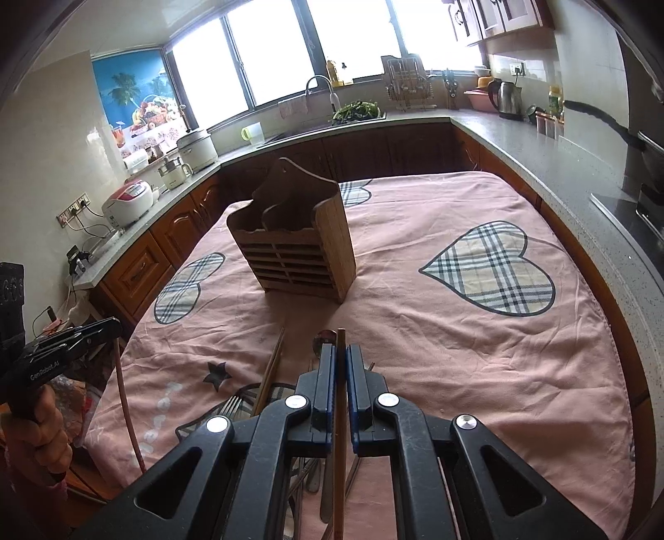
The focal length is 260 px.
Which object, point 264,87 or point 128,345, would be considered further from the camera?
point 264,87

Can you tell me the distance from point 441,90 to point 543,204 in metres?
1.361

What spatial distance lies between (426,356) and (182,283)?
19.92 inches

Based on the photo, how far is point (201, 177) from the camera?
4.202 feet

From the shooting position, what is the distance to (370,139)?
120.9cm

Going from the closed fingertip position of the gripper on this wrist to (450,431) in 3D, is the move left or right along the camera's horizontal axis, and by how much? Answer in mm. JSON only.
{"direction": "right", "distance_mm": 32}

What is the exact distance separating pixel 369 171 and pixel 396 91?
0.618 meters

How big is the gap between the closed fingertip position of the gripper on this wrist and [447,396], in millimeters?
148

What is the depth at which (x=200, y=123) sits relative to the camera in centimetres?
187.9

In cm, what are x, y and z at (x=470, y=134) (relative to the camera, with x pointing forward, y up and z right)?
(77.2, 58.8, 52.1)

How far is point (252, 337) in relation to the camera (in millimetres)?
333

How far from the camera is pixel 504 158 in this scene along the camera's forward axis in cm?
52.3

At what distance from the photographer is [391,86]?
1.228 meters

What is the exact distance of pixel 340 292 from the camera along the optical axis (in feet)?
1.113

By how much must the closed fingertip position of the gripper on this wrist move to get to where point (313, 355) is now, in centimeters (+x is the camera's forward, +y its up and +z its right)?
(16.3, -4.6, -2.8)

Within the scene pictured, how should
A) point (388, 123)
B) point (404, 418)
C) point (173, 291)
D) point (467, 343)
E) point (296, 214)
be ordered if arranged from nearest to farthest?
point (404, 418) < point (467, 343) < point (296, 214) < point (173, 291) < point (388, 123)

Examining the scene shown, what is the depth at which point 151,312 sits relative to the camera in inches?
17.37

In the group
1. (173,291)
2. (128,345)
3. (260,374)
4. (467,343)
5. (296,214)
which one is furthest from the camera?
(173,291)

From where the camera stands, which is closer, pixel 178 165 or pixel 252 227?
pixel 252 227

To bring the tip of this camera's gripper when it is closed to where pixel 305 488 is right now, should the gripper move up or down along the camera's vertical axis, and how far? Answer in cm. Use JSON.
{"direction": "down", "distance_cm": 15.3}

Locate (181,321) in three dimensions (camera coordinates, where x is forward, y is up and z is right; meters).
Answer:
(0.393, -0.065, -0.277)

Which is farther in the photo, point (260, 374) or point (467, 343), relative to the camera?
point (260, 374)

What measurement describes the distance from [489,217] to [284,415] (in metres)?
0.469

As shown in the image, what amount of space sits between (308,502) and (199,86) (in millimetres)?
2823

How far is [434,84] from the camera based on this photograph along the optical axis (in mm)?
1166

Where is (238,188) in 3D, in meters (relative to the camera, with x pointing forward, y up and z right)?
(1.546, 0.647, -0.665)

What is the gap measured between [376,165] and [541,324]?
1301mm
